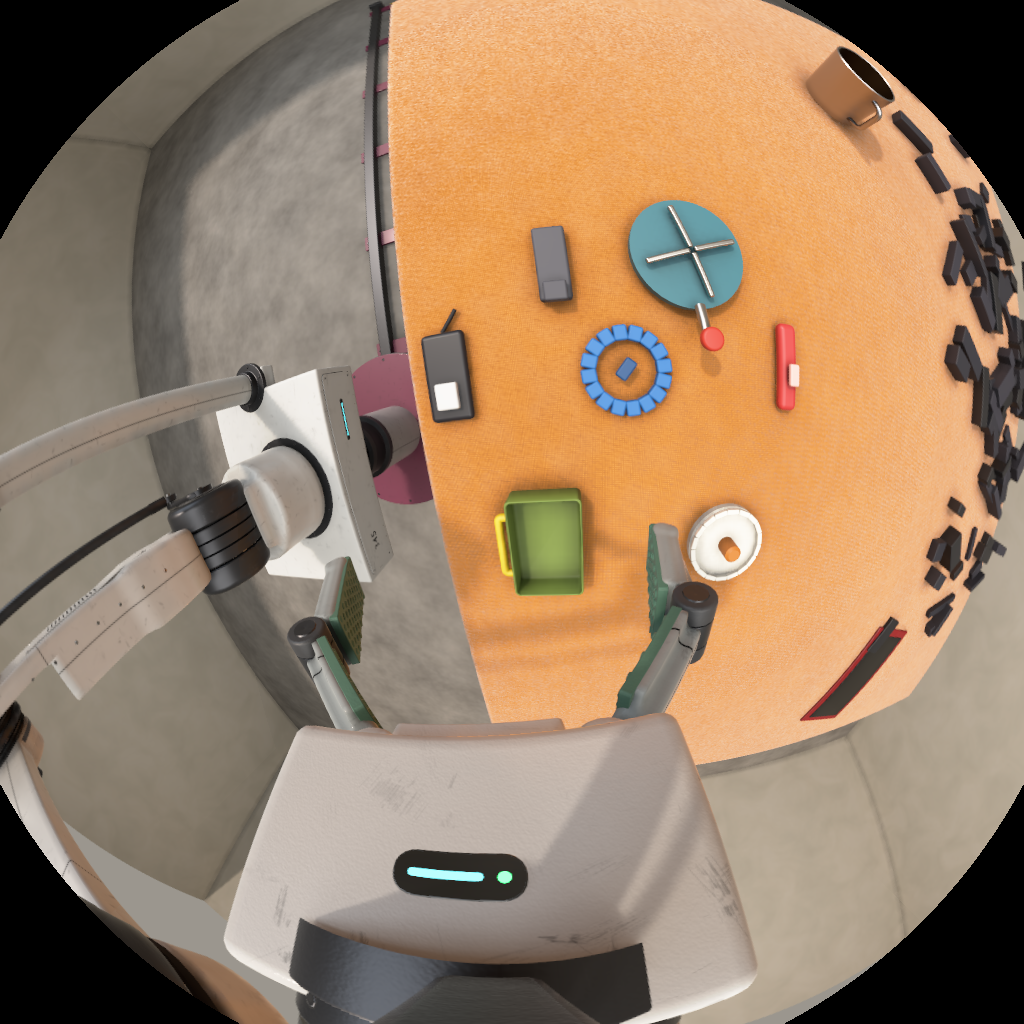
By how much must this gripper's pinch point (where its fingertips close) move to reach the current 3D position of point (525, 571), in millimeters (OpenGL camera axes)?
(27, -68, -379)

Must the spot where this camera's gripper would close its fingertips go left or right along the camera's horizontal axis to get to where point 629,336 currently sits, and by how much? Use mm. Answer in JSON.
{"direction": "right", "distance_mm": 147}

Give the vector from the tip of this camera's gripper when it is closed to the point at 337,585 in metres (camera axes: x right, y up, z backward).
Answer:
(-0.065, -0.006, 0.028)

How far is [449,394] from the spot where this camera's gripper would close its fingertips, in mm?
323

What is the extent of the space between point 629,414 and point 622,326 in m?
0.110

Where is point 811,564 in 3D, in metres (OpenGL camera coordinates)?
(0.528, -0.092, -0.452)

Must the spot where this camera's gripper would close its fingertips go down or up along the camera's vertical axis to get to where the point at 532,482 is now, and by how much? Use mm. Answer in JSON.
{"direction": "up", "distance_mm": 64}

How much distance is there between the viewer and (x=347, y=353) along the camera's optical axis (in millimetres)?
1154

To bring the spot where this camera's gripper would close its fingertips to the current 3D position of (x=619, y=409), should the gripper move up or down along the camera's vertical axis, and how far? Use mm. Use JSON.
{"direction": "up", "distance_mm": 150}

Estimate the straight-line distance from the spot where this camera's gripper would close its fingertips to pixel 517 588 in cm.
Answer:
36.1

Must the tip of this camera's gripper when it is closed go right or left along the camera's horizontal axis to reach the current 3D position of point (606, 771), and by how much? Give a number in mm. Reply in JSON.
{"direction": "right", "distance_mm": 21}

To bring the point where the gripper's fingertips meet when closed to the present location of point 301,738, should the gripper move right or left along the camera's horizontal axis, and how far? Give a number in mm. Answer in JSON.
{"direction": "left", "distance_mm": 36}

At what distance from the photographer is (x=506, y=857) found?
3.1 cm

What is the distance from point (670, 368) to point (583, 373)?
0.360ft

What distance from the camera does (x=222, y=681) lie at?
2043mm

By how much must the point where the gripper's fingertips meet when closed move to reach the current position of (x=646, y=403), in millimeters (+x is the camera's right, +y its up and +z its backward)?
(172, 158, -239)

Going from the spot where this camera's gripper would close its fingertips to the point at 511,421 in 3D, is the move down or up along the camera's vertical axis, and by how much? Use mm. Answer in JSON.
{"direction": "up", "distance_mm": 142}

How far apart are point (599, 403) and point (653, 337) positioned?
0.109 metres

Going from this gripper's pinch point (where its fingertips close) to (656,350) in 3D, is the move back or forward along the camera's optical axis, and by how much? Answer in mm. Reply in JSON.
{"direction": "forward", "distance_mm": 210}

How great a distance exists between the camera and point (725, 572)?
47.1cm
